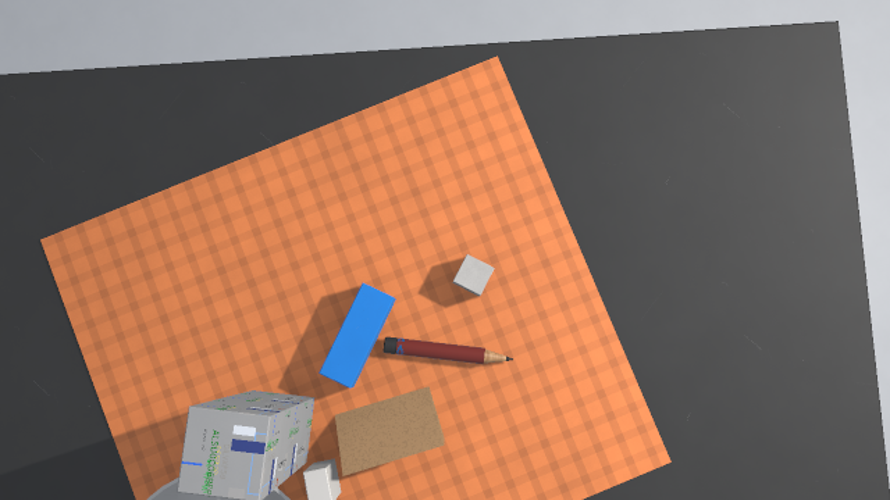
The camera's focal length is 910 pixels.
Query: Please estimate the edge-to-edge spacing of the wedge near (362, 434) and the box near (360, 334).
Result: 2 cm
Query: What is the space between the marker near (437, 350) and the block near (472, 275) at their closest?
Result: 5 cm
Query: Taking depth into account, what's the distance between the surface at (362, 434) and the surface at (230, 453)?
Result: 20 cm
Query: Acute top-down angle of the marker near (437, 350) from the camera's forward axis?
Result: 80 degrees
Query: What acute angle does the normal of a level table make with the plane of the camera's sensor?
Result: 84 degrees
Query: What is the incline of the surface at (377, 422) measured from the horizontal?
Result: 47 degrees
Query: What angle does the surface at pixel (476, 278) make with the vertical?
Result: 90 degrees
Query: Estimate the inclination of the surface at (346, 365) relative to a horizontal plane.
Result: 0 degrees
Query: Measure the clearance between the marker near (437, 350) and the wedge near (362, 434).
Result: 3 cm
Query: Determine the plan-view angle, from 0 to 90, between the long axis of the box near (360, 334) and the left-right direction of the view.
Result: 65 degrees
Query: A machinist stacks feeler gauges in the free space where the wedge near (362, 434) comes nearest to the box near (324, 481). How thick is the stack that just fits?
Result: 1 cm
